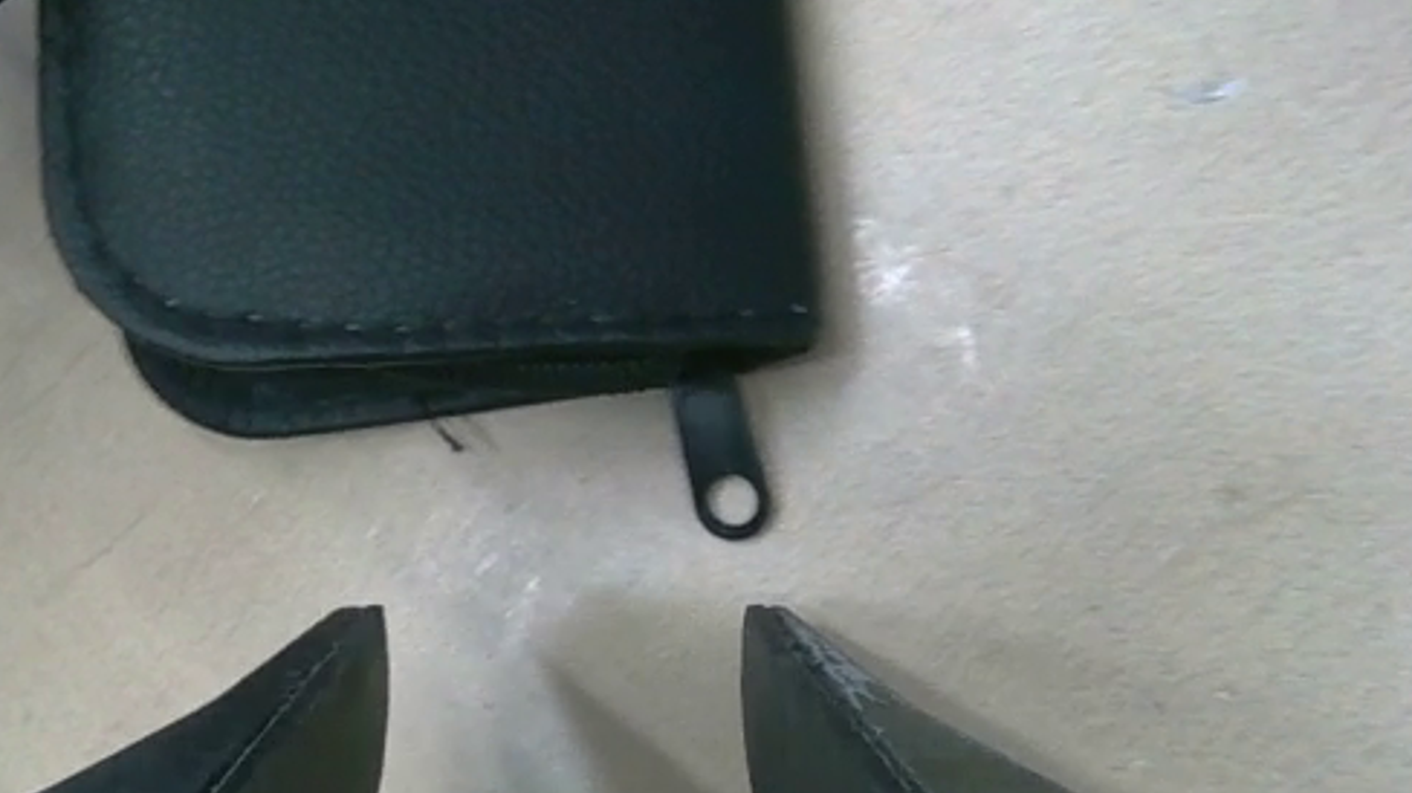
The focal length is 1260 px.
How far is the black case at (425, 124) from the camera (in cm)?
15.2
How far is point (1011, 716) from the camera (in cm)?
13.9
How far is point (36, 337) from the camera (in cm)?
22.1
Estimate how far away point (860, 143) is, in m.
0.155
